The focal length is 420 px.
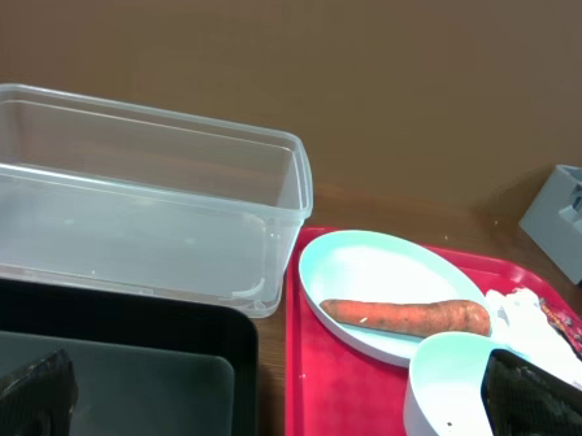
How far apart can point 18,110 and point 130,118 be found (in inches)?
4.56

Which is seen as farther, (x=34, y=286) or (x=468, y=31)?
(x=468, y=31)

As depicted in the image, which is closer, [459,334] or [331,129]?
[459,334]

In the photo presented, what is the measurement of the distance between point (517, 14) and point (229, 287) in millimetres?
483

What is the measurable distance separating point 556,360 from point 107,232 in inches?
14.02

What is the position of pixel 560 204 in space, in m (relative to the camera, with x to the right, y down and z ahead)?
(0.366, -0.018, 0.576)

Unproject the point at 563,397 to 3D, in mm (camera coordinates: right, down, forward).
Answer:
(46, 30, 71)

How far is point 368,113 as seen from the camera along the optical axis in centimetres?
58.2

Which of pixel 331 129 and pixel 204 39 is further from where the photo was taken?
pixel 331 129

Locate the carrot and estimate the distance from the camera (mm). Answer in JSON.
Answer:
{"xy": [398, 317], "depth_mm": 352}

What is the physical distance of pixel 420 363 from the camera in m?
0.29

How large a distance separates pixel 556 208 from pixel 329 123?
1.094ft

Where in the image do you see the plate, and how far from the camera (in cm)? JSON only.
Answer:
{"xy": [366, 269], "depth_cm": 44.1}

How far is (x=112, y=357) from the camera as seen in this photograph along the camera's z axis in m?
0.29

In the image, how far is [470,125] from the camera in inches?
23.27

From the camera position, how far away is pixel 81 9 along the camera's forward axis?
51.1 cm

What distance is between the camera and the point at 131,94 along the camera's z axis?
56.4 cm

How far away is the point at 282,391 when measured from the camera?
0.963 ft

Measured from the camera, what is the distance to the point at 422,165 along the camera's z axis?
2.036 ft
